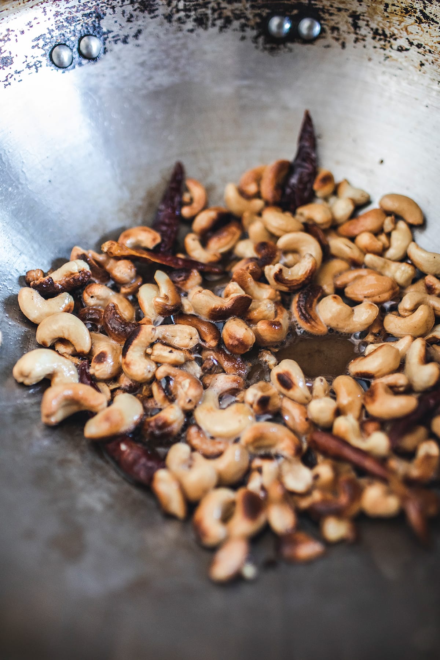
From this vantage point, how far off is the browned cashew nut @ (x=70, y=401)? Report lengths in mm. 253 millimeters or so.
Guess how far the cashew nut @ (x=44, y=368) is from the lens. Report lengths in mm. The camera is 262 millimeters from the cashew nut @ (x=44, y=368).
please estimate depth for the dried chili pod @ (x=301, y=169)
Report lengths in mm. Somewhere near 331 millimeters.
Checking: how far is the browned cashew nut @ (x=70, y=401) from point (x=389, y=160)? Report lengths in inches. I'd say 7.7 inches.
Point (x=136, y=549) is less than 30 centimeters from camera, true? Yes
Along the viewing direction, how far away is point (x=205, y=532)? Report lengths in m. 0.221 meters, roughly.
